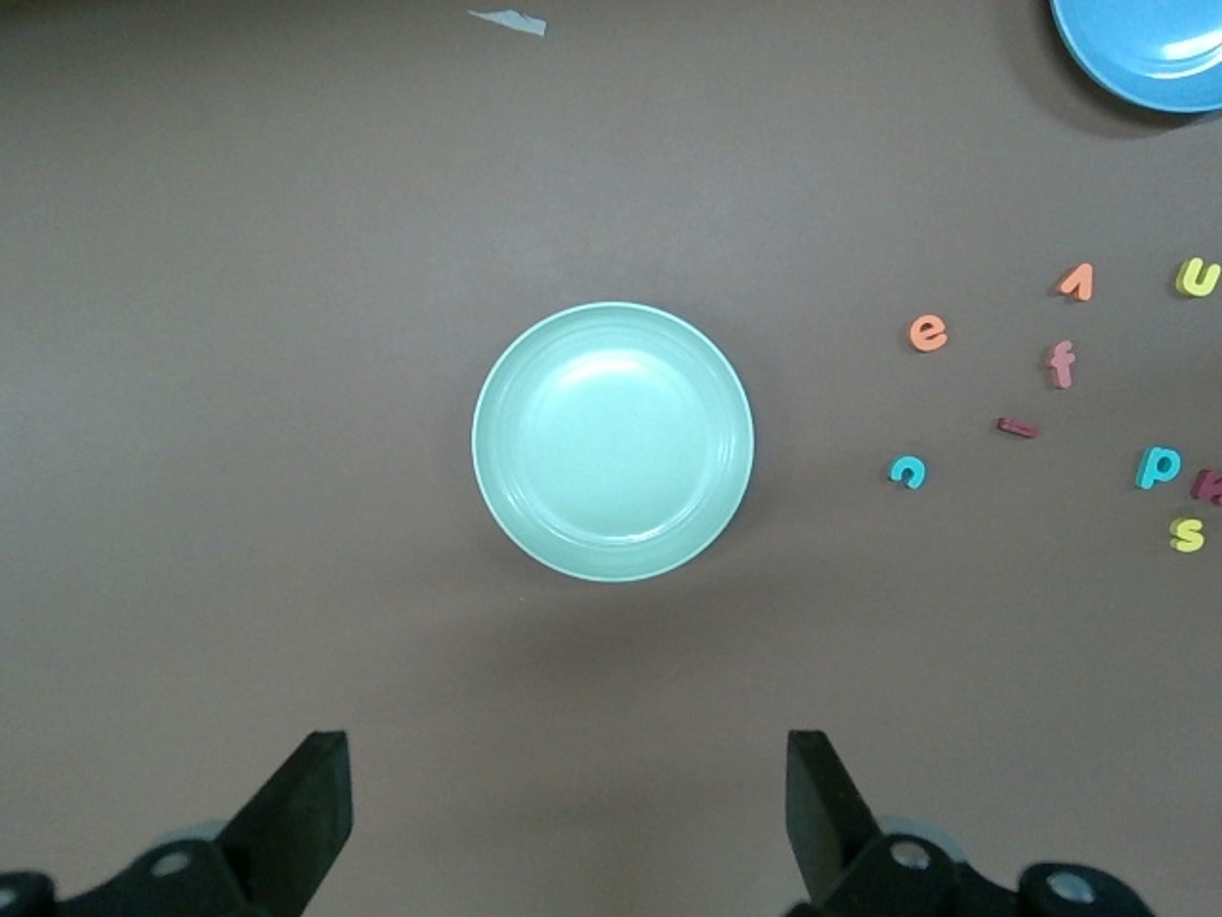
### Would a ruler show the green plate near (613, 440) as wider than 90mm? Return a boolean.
true

